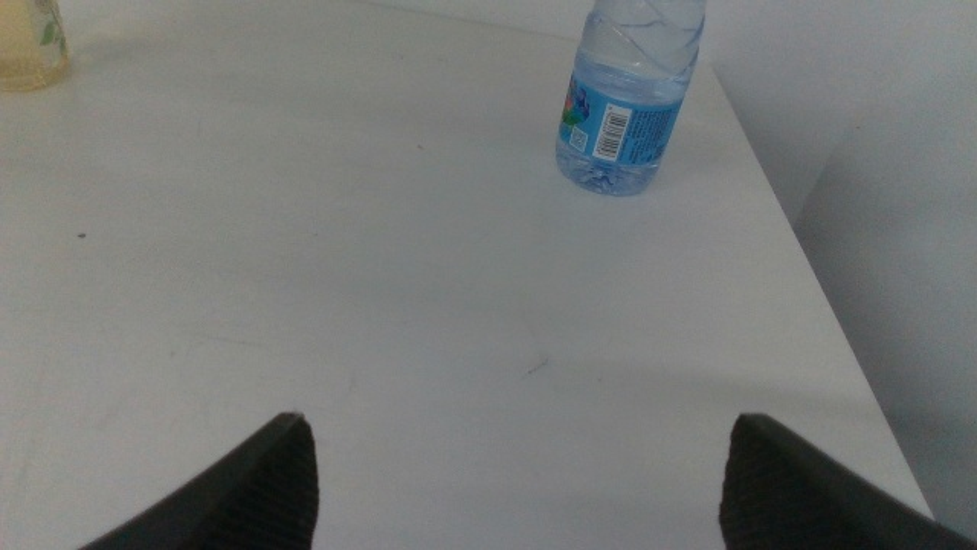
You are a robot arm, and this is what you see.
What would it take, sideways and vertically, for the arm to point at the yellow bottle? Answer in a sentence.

You point straight at the yellow bottle after moving 265 millimetres left and 69 millimetres up.

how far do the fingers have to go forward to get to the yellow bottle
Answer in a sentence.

Along where the gripper points, the separation between its tips and the yellow bottle is 310 millimetres.

